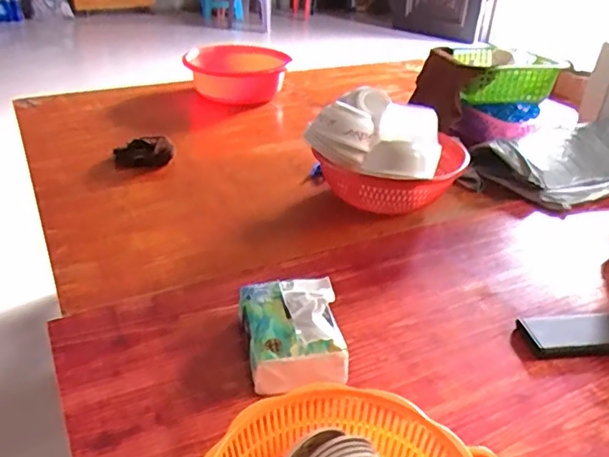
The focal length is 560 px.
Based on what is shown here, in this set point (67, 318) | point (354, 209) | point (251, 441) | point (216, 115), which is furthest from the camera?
point (216, 115)

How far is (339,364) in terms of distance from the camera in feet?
1.95

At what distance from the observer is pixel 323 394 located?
503 mm

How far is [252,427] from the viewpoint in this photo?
479 mm

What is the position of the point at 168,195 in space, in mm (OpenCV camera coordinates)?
(-245, -59, 996)

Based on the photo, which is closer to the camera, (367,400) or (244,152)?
(367,400)

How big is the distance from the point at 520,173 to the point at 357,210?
1.043 ft

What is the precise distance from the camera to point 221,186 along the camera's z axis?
101.5 cm

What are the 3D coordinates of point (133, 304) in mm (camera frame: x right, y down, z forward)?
(-224, 99, 723)

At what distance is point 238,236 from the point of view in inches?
34.50

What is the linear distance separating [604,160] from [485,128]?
238 millimetres

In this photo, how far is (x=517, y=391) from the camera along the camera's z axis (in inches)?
24.17

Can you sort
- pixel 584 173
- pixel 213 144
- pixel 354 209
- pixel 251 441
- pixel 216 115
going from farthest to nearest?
pixel 216 115
pixel 213 144
pixel 584 173
pixel 354 209
pixel 251 441

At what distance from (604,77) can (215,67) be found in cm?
96.6

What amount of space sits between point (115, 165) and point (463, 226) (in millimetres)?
661

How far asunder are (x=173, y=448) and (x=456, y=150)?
671 millimetres

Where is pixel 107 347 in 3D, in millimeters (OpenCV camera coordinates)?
(-236, 142, 659)

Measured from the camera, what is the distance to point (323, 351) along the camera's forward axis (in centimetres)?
58.7

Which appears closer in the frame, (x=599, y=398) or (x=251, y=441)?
(x=251, y=441)

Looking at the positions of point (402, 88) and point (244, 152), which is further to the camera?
point (402, 88)

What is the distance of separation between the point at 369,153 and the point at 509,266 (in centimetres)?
27.1

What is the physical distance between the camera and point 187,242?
0.85 m

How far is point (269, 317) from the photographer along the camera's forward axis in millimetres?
625
